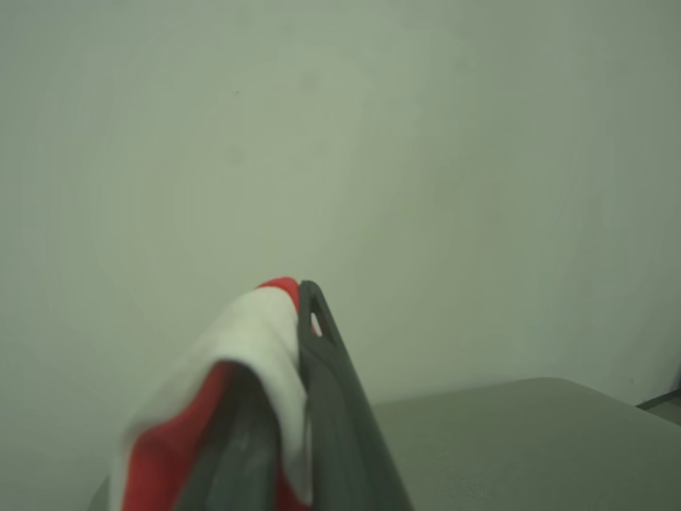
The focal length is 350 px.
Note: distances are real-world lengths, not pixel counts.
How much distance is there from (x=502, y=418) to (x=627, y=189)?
2.184 ft

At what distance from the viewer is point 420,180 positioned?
646mm

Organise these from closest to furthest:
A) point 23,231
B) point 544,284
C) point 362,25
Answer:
1. point 23,231
2. point 362,25
3. point 544,284

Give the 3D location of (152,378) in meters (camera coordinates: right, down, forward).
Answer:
(-0.294, 0.192, 0.511)

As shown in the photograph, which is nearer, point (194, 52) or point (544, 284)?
point (194, 52)

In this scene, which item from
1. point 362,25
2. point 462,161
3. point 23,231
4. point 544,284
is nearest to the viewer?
point 23,231

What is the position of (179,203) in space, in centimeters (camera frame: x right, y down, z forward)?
(-23.3, -7.7, 49.2)

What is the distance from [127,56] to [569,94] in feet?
2.641

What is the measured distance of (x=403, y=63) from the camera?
595 millimetres

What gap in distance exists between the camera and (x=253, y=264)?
551mm

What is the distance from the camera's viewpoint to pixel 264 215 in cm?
54.5

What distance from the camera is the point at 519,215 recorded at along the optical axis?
0.760m

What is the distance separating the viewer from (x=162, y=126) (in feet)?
1.534

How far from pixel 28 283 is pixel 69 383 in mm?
158

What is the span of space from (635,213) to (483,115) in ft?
1.894

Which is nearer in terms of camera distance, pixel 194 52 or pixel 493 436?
pixel 194 52

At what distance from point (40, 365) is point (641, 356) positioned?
151.5 cm

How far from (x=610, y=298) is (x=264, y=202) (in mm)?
951

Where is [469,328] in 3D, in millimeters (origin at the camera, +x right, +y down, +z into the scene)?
(275, 155, 760)

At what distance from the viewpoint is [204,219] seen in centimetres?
51.1

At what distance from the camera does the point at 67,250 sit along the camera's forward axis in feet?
1.444

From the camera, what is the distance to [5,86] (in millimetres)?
386

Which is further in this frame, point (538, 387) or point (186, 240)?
point (538, 387)
